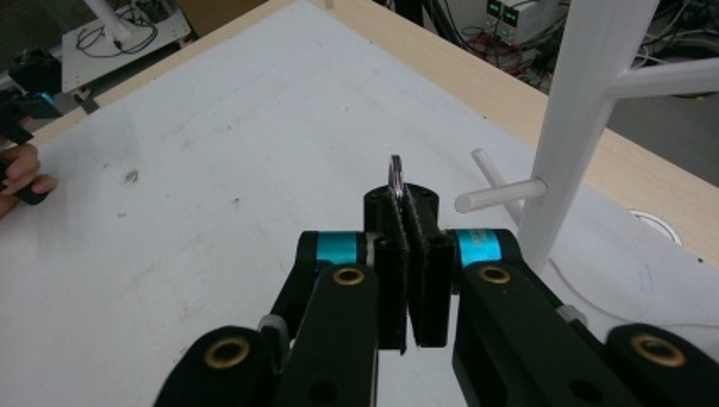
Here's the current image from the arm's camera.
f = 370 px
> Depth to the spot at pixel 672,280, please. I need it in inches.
approx. 9.7 in
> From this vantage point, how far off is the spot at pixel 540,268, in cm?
approx. 21.9 cm
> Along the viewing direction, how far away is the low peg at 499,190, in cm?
approx. 13.6 cm
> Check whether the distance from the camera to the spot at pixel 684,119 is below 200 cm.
yes
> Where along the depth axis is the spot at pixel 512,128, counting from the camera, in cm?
approx. 37.6 cm
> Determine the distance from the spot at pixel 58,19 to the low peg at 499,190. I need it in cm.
approx. 290.4 cm
